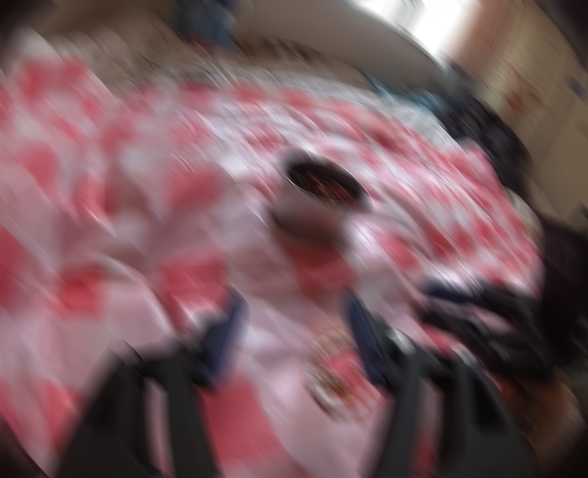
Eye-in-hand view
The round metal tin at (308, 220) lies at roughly 21 centimetres from the camera.
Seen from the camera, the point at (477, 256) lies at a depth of 33 centimetres.
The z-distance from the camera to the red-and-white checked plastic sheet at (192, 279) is 16 centimetres.
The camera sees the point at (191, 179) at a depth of 21 centimetres.
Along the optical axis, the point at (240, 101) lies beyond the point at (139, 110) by 10 centimetres.
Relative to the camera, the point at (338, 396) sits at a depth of 13 centimetres.
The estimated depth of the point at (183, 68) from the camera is 46 centimetres.
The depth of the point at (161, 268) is 16 centimetres.
